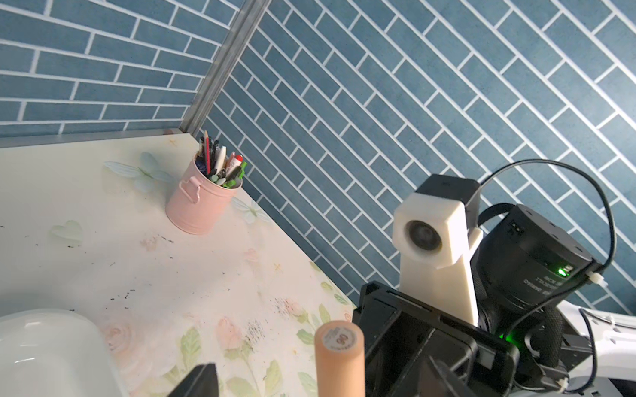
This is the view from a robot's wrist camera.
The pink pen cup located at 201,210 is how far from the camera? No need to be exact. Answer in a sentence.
The distance between the lens and the pink pen cup located at 201,210 is 50 centimeters.

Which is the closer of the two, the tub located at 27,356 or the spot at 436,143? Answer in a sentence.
Comparing how far the tub located at 27,356 and the spot at 436,143 are from the camera, the nearer is the tub located at 27,356.

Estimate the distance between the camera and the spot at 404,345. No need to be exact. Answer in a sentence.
Measured from the camera, the spot at 404,345 is 17 centimeters away.

